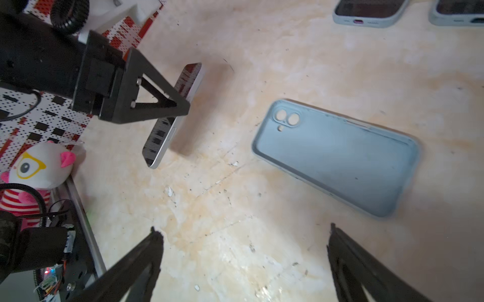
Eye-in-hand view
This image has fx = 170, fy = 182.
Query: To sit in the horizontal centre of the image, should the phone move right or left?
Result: right
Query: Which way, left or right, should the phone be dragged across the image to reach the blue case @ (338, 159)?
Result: right
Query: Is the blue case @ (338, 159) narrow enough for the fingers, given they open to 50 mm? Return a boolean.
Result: false
